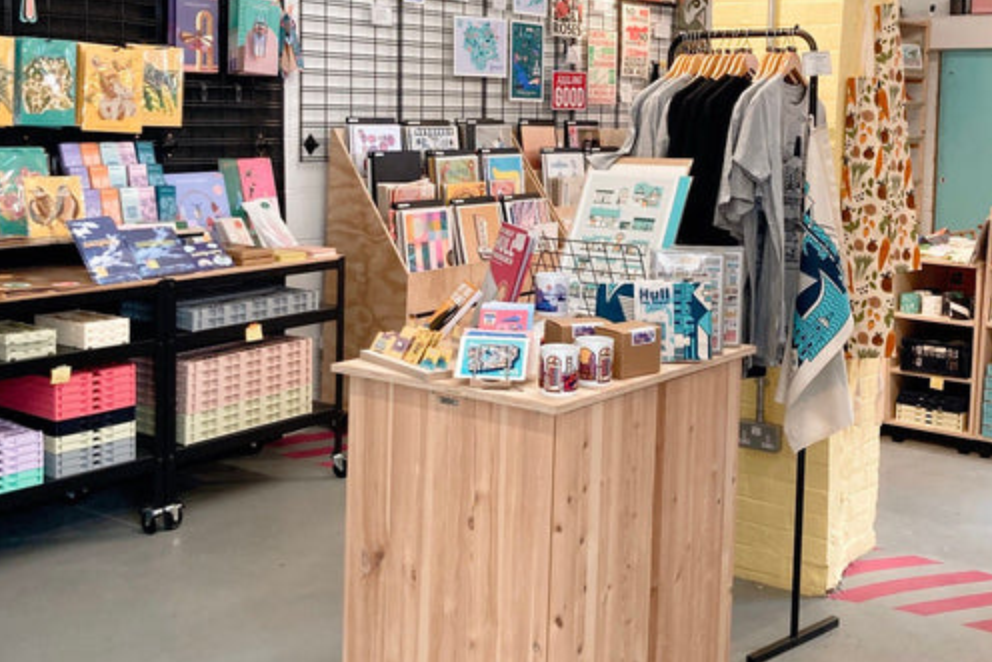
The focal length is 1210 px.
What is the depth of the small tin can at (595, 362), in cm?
288.1
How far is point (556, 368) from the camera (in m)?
2.781
